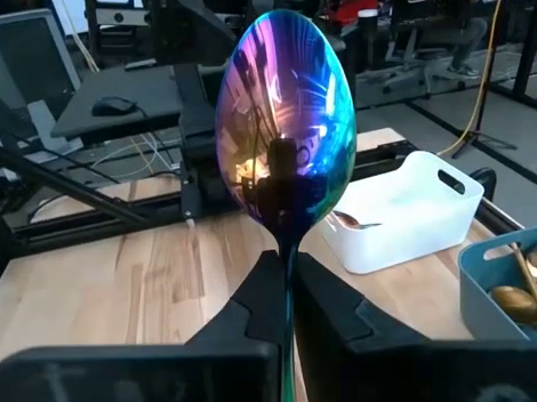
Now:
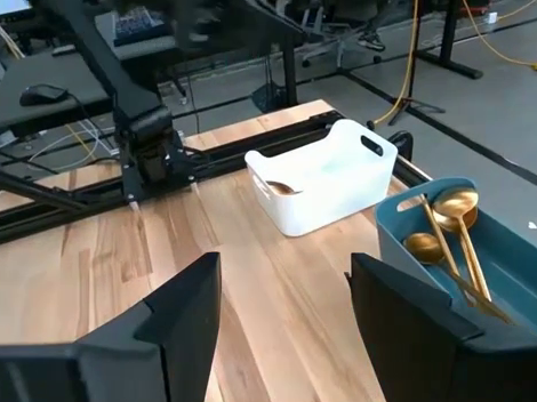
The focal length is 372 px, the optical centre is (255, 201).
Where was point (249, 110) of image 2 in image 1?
hidden
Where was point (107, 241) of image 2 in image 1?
[161, 257]
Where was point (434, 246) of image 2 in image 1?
[529, 304]
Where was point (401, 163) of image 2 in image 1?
[484, 204]
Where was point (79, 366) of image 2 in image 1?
on the gripper
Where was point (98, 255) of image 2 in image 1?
[151, 271]
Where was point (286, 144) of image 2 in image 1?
[351, 173]
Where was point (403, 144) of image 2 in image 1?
[485, 182]
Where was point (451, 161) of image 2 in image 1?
[523, 202]
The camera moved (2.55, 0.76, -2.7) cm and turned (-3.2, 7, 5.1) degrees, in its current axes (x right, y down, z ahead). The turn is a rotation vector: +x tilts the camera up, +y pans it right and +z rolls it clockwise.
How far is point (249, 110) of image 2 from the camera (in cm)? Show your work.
Match in image 1: hidden, so can't triangulate
Depth ~ 282.9 cm
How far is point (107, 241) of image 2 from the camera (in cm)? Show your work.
Match in image 1: (161, 257)
Lens distortion: small
With the camera's turn undone = (161, 257) rotated by (3.2, -7, -5.1) degrees = (117, 248)
Disparity in x = 117 - 107 = 10 px
Pixels from centre = 117 - 255 = -138 px
Depth = (focal length * move right - pixels from centre * move ahead) / disparity = (372 * 2.55 - (-138) * (-2.7)) / 10 = (948.6 - 372.6) / 10 = 576 / 10 = 57.6 cm
